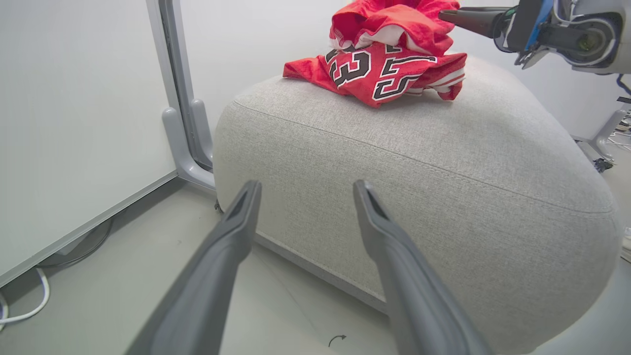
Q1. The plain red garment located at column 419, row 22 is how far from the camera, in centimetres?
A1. Roughly 26.8 cm from the viewpoint.

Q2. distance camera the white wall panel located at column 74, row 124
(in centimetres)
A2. It's about 40.0 cm away.

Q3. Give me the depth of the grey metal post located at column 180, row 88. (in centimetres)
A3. Roughly 57.5 cm.

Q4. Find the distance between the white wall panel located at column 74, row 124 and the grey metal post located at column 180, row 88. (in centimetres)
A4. About 22.9 cm apart.

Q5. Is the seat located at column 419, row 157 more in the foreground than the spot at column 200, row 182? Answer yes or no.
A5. yes

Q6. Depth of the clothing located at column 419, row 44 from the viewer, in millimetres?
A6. That's 273 mm.

